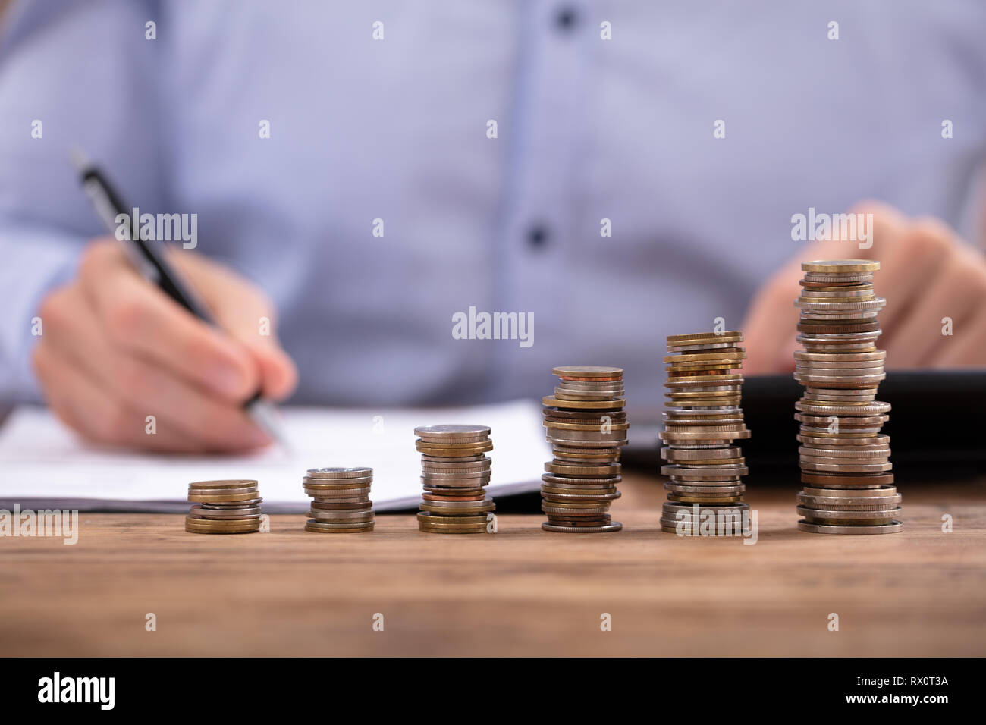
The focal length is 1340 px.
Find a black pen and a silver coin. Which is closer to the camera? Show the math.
Black pen: at (158, 269), depth ≈ 48.1 cm
Silver coin: at (849, 528), depth ≈ 34.1 cm
Comparison: 34.1 < 48.1
Answer: silver coin
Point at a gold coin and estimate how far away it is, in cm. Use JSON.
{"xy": [584, 403], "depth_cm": 34.6}
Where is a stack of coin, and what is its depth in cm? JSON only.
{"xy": [842, 403], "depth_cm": 34.0}
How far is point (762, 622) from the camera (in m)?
0.279
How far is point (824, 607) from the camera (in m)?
0.281
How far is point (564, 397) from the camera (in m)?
0.347
